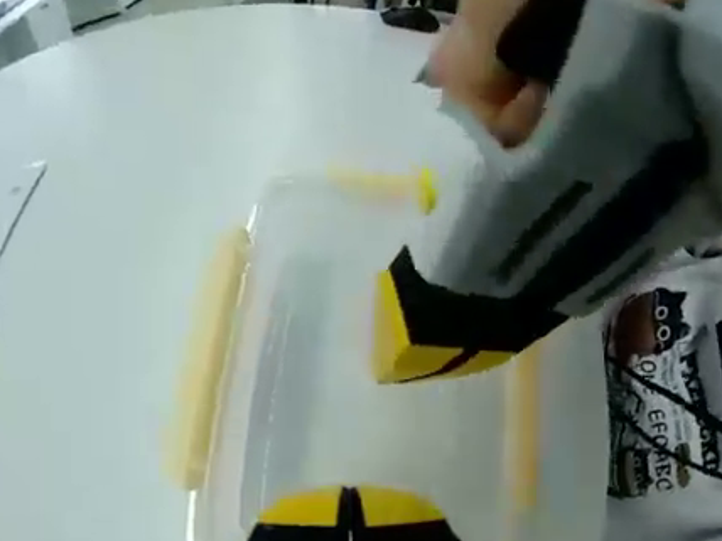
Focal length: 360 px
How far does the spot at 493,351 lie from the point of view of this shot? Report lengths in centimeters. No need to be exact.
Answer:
10
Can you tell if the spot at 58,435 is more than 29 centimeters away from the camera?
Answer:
No
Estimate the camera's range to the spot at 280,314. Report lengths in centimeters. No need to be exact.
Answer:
22
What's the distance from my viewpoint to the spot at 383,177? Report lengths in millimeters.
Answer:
292
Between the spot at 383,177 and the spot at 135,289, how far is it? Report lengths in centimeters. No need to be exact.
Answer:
21
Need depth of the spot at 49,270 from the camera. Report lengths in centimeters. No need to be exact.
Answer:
21
